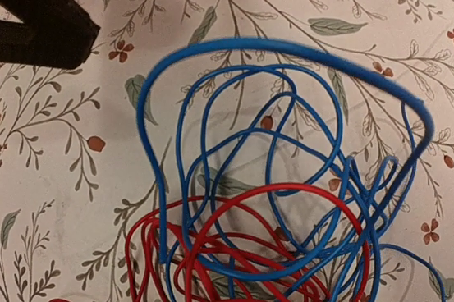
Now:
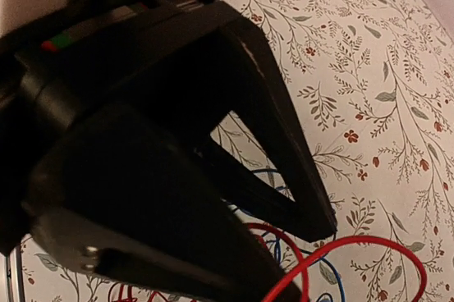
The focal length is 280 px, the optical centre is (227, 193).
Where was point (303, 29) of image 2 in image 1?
out of view
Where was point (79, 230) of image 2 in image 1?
on the gripper
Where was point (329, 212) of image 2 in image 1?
moved
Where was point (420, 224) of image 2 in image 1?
out of view
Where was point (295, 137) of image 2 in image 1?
moved
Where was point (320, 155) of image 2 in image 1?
[418, 60]
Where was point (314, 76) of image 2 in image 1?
out of view
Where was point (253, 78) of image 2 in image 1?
moved
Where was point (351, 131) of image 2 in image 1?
out of view
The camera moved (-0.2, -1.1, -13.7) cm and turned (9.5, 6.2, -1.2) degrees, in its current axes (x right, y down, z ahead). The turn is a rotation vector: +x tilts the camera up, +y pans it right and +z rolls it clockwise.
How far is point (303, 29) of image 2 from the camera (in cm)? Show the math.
In image 1: out of view, so can't triangulate
Depth by eye ≈ 33.1 cm
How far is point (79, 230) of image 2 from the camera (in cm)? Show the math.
In image 1: it moves with the camera, so can't triangulate
Depth by eye ≈ 4.1 cm
